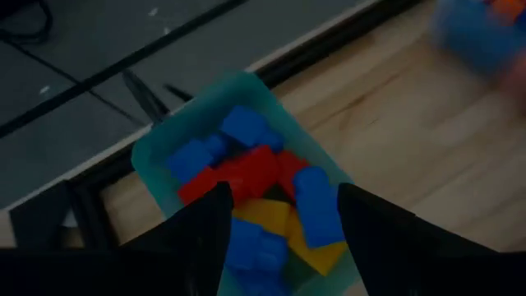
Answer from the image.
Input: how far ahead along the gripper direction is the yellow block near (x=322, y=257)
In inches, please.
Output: Around 2.6 in
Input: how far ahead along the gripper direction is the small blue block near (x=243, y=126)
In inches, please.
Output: Around 5.8 in
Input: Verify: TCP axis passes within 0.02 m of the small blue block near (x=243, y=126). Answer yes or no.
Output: No
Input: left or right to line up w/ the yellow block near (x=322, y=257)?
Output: Right
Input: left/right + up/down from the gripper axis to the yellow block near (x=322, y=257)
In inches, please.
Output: 1.3 in right, then 3.6 in down
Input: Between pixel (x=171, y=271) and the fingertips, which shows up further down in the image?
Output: Pixel (x=171, y=271)
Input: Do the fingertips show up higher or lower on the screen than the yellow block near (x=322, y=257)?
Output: Higher
